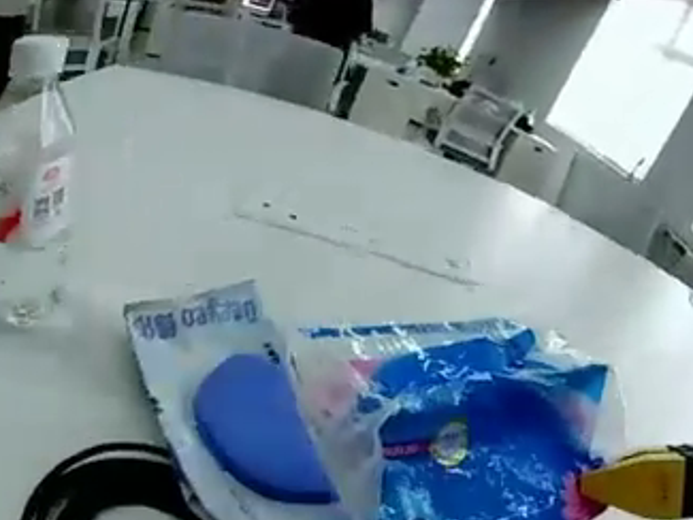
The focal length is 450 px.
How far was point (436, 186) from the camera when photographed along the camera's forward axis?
0.793m

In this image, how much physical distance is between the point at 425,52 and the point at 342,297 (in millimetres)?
3612

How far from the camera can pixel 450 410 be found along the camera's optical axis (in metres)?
0.146

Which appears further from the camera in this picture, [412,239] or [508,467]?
[412,239]

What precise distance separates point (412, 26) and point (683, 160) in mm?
3785

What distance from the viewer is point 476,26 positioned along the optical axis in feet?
17.711

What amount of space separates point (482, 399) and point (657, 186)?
320.2cm

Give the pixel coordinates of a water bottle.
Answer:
[24, 195]

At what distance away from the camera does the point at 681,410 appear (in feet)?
1.519

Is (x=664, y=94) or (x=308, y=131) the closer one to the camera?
(x=308, y=131)

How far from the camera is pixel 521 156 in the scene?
3.177 metres

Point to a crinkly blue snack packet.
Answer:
(476, 437)

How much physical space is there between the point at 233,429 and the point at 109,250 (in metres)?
0.203

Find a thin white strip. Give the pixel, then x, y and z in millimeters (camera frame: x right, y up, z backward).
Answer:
(357, 246), at (11, 15, -478)

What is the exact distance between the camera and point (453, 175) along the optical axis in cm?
90.7

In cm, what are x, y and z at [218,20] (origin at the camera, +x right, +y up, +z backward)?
(-30.9, 59.1, -95.0)

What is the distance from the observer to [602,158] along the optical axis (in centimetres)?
316.8

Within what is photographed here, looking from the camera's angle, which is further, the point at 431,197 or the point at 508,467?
the point at 431,197

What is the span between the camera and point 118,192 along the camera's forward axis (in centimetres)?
41.5

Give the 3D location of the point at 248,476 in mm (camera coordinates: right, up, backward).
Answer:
(-49, -101, -194)
